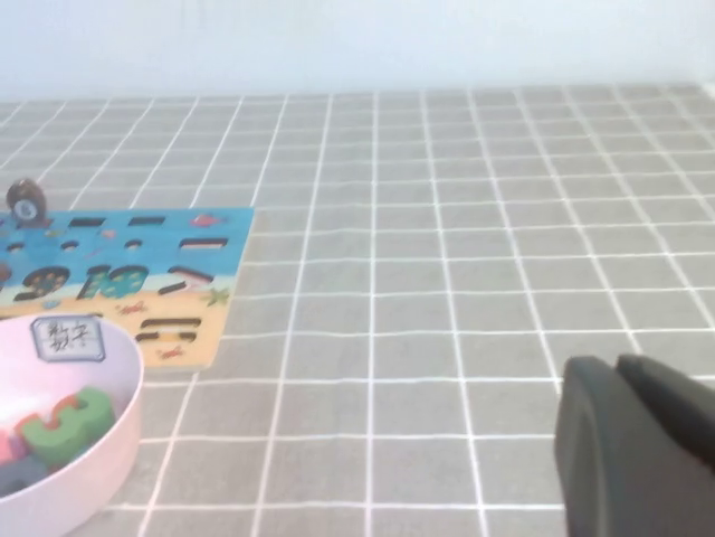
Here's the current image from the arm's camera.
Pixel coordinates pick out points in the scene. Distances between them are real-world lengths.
[INFO] the point at column 480, row 314 distance from the point at column 59, row 140: 474 mm
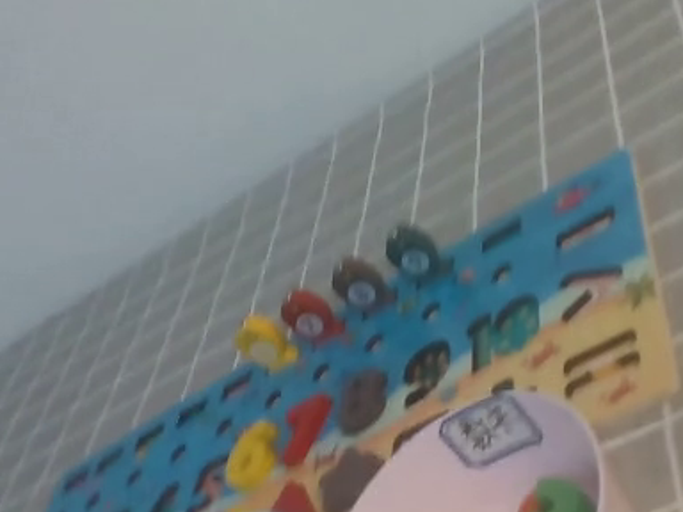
[INFO] the point at column 353, row 180 distance from the point at column 641, row 502: 441 mm
